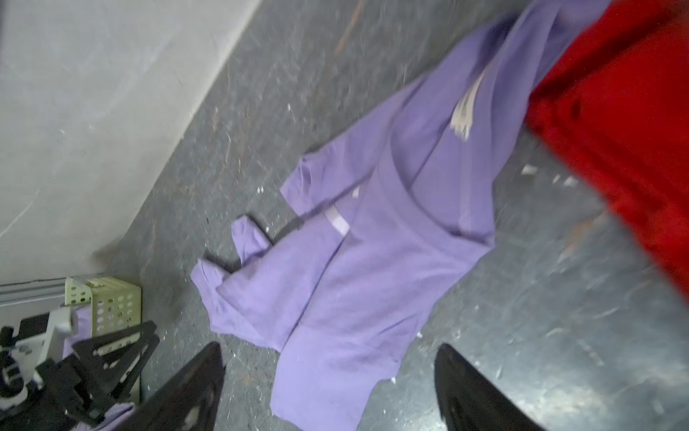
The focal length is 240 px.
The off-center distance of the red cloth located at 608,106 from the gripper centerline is 16 centimeters right.
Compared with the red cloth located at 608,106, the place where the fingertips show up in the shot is lower.
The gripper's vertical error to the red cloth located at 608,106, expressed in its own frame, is 8 centimeters up.
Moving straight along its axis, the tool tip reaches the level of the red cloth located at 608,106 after 9 centimeters.
